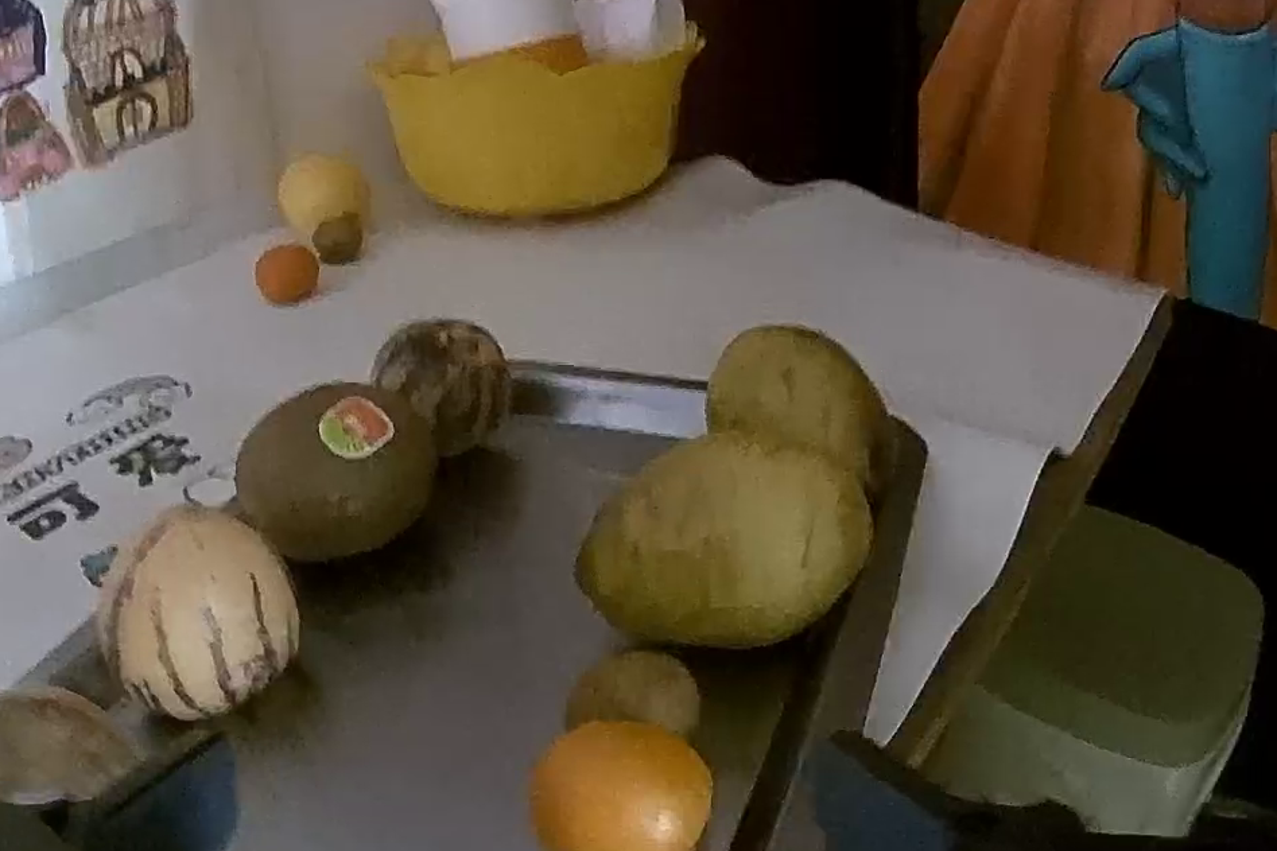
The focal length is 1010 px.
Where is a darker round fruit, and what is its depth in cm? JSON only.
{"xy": [445, 381], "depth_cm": 33.0}
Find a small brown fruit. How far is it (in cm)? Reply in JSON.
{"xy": [635, 692], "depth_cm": 21.1}
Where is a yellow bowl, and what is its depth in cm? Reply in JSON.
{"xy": [536, 127], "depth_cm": 52.5}
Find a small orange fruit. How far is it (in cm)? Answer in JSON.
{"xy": [284, 272], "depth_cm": 50.3}
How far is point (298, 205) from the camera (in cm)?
57.4
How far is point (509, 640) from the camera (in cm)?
26.8
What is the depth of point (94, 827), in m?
0.096
